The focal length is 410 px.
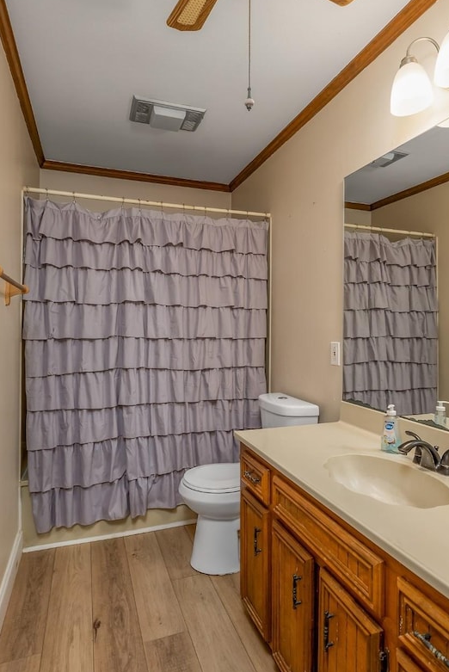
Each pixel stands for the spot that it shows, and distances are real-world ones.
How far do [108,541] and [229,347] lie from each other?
1.39 metres

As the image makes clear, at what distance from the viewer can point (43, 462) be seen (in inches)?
93.0

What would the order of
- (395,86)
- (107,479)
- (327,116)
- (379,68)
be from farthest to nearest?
1. (107,479)
2. (327,116)
3. (379,68)
4. (395,86)

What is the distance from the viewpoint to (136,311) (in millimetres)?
2523

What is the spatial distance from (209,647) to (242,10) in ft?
8.22

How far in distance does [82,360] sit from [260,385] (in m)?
1.15

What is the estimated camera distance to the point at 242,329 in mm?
2734

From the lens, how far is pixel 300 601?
1.29 metres

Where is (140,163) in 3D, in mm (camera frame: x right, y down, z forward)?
(-627, -1291, 3031)

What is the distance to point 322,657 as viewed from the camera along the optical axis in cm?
117

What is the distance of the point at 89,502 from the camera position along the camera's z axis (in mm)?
2470

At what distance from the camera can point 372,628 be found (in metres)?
0.96

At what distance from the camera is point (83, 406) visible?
2.43 metres

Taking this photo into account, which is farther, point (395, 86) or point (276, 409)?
point (276, 409)

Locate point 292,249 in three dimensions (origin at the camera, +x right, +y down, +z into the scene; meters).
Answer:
(0.42, -0.53, 2.48)

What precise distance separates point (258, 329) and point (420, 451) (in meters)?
1.52

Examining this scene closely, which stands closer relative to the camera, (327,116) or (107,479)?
(327,116)

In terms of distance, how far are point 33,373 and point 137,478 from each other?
2.91 feet

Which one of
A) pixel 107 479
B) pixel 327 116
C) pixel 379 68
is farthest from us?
pixel 107 479

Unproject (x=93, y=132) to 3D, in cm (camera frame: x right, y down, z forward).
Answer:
(-83, -128, 255)

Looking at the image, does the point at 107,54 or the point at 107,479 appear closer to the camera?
the point at 107,54

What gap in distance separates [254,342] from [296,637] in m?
1.71

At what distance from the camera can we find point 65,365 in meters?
2.41
